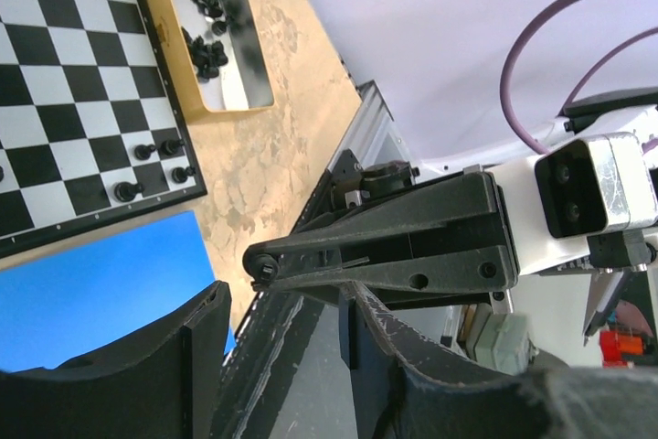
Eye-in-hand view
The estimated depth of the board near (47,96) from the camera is 32 cm.
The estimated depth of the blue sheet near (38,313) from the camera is 31 cm.
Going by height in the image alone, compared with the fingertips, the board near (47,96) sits higher.
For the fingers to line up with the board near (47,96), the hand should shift 21 cm to the left.
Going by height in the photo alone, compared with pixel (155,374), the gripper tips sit higher.
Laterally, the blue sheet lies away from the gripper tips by 21 cm to the left.
